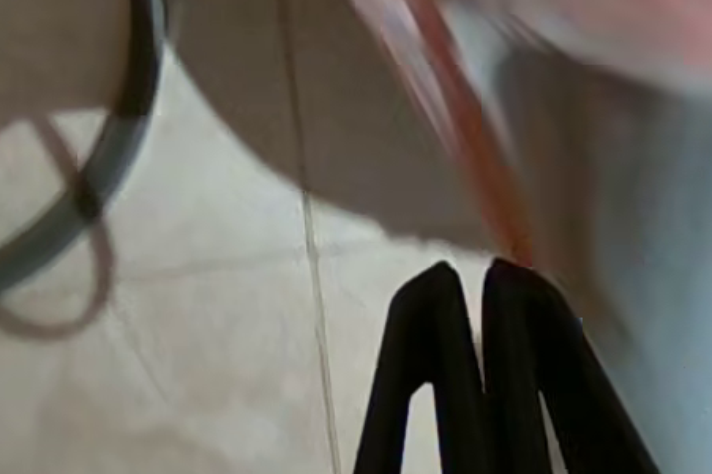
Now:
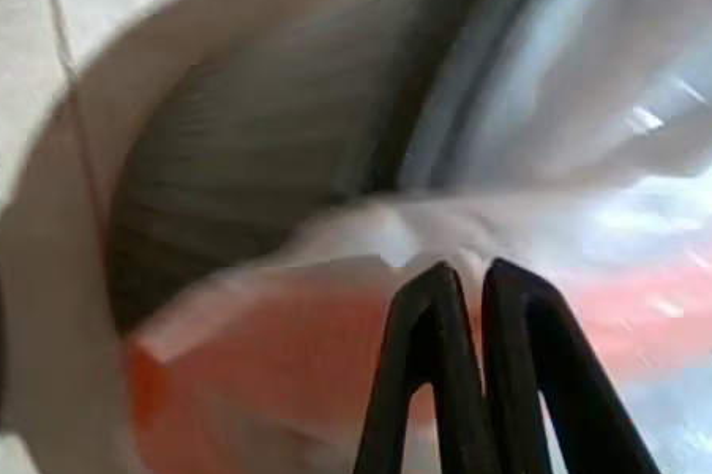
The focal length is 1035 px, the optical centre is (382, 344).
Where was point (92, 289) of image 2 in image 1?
out of view
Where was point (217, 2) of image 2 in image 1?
out of view
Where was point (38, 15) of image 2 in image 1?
out of view
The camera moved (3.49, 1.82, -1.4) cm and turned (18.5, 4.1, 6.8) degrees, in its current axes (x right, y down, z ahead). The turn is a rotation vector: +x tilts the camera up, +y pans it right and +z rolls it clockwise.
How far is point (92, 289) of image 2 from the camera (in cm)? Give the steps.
Match in image 1: out of view, so can't triangulate
Depth ≈ 42.8 cm
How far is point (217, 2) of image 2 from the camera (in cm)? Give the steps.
Match in image 1: out of view, so can't triangulate
Depth ≈ 43.3 cm
